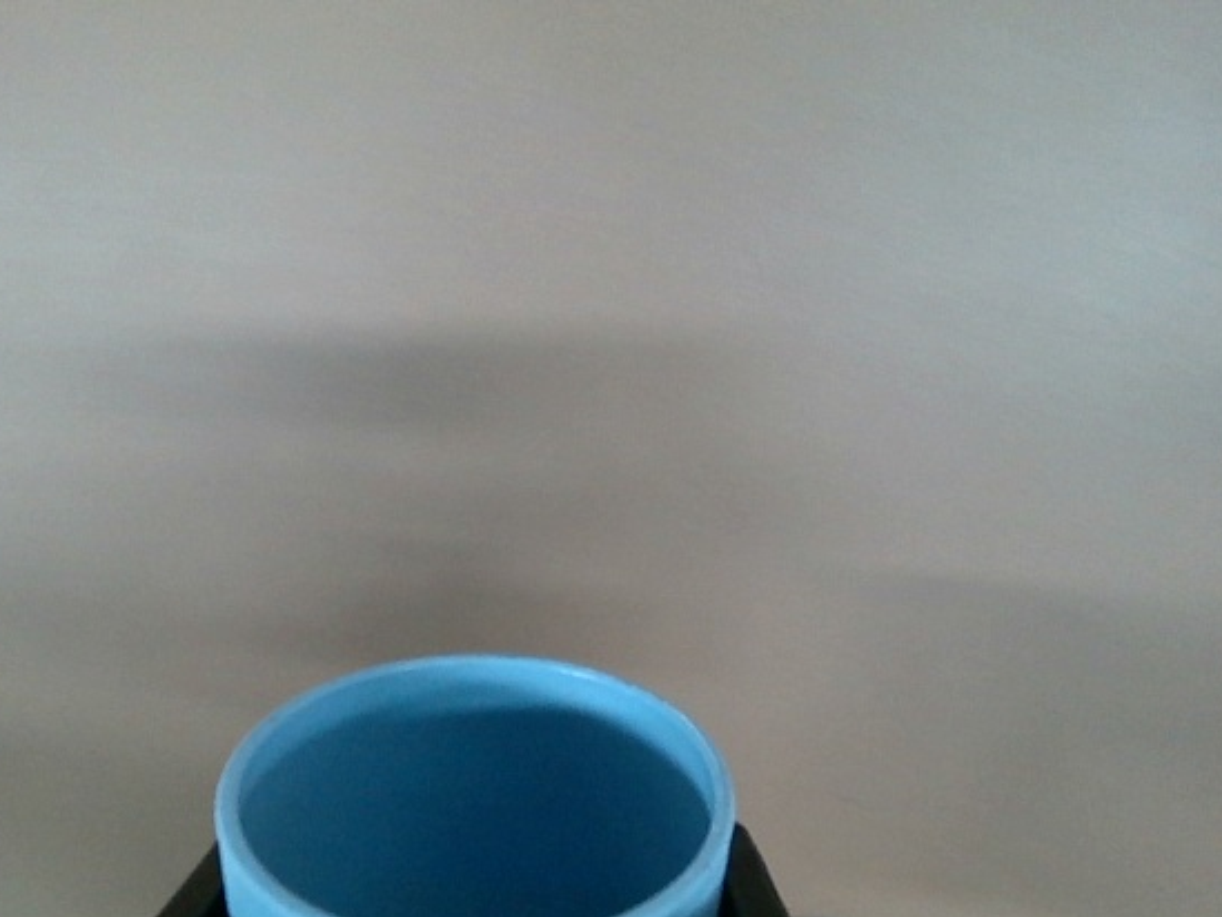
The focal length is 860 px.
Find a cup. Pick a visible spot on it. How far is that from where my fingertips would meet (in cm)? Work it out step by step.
Where the fingertips would meet: pixel (485, 851), depth ≈ 16.4 cm
Cup: pixel (475, 846), depth ≈ 16.7 cm
Ahead = object depth - fingertip depth = 16.7 - 16.4 = 0.3 cm
Right of the fingertips ≈ -0.2 cm
Down from the fingertips ≈ 0.0 cm
Straight-line distance = sqrt(ahead^2 + right^2 + down^2) = sqrt(0.3^2 + (-0.2)^2 + 0.0^2) = 0.4 cm
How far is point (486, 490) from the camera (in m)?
0.308
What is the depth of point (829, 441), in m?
0.277
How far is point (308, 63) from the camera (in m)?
0.282
